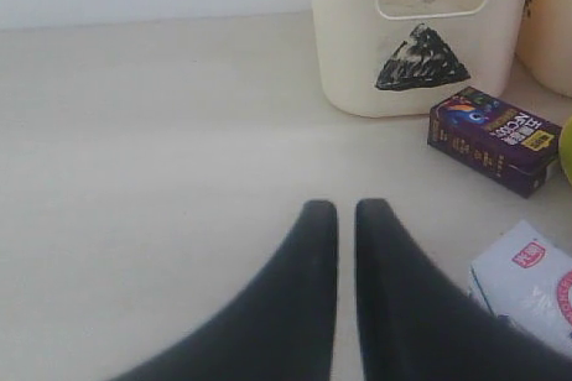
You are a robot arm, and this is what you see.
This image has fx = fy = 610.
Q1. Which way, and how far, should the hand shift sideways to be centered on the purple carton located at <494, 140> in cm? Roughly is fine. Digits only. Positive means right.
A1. +9

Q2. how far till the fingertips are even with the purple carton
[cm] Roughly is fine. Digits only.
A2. 27

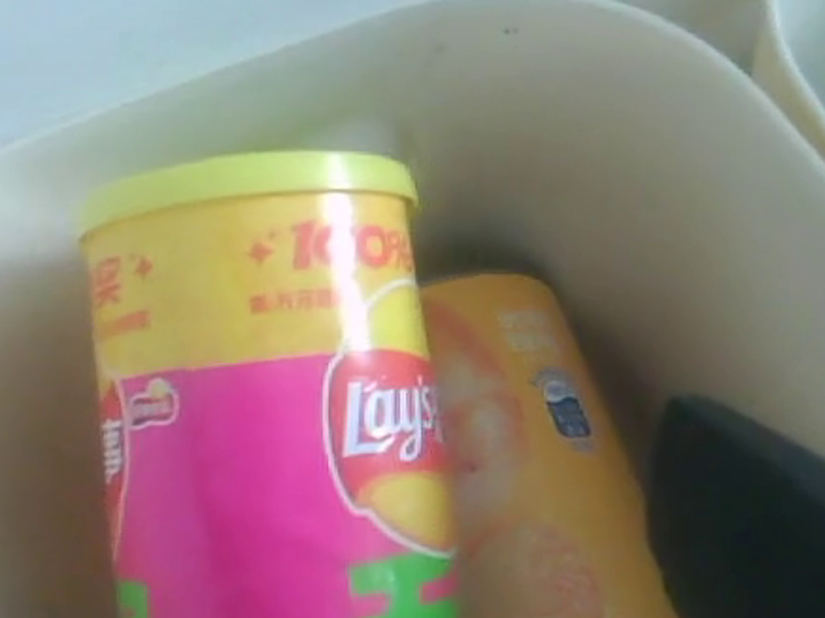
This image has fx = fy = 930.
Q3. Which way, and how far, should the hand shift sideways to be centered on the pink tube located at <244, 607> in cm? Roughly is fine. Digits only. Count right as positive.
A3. -1

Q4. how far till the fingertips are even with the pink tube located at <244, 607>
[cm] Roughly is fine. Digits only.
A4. 2

